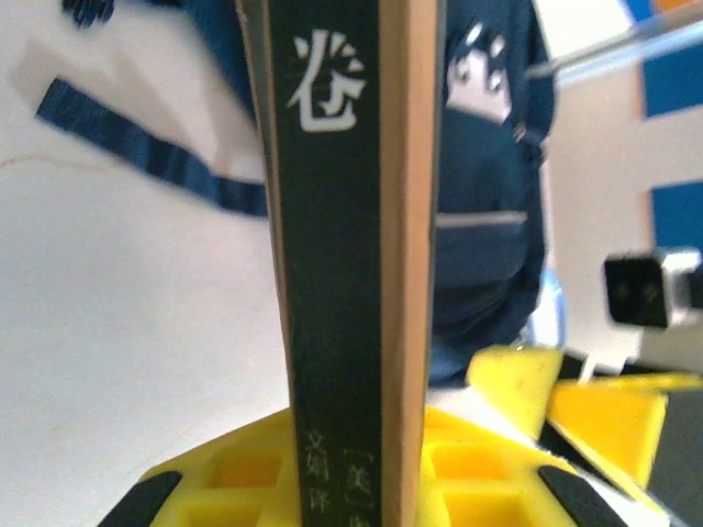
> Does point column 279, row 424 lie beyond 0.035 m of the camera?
Yes.
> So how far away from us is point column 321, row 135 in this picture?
Close to 4.6 cm.
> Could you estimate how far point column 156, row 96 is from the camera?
Roughly 25.2 cm.
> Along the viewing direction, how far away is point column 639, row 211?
Maybe 68.4 cm.
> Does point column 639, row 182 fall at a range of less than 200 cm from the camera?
Yes.
